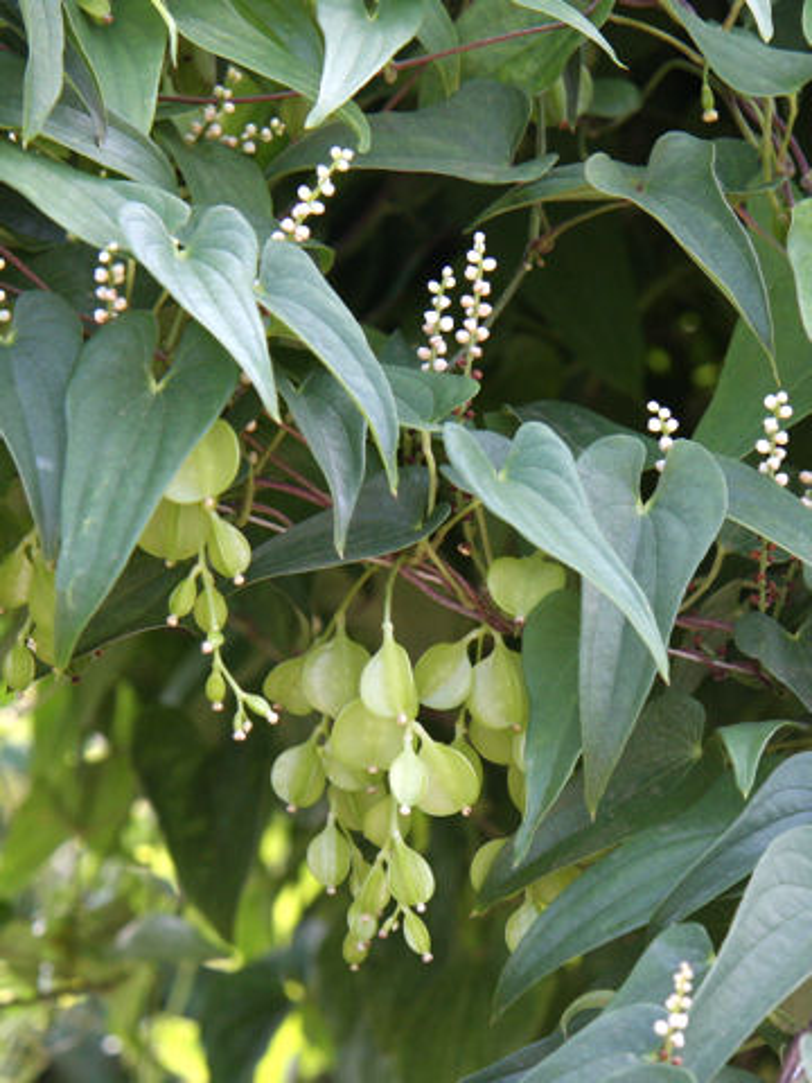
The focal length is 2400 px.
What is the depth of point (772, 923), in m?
0.474
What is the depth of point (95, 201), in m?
0.497
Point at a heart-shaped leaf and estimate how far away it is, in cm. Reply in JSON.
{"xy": [655, 567], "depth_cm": 49.5}
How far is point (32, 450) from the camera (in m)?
0.479
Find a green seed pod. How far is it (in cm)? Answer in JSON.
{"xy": [389, 680], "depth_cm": 51.4}
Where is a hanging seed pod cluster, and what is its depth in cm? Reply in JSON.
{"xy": [402, 752], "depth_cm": 51.6}
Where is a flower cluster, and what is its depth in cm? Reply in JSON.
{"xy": [470, 312], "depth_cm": 52.6}
